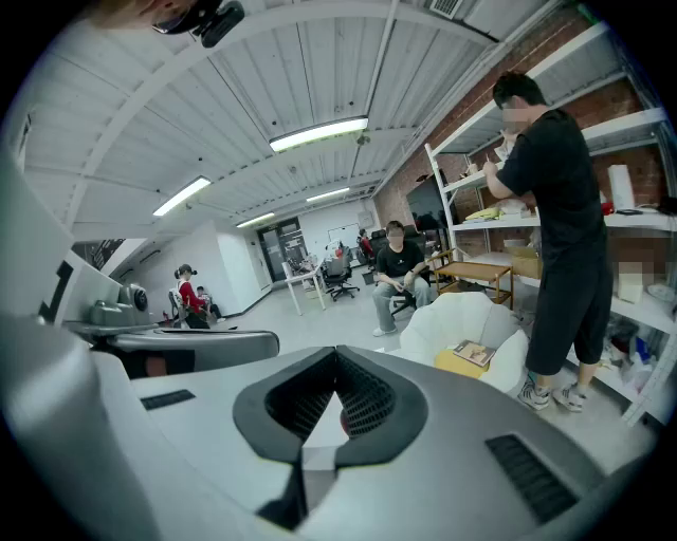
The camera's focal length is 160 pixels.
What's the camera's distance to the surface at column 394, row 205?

Approximately 13.9 feet

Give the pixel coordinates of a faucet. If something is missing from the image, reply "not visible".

not visible

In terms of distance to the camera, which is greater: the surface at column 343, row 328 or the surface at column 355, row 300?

The surface at column 355, row 300

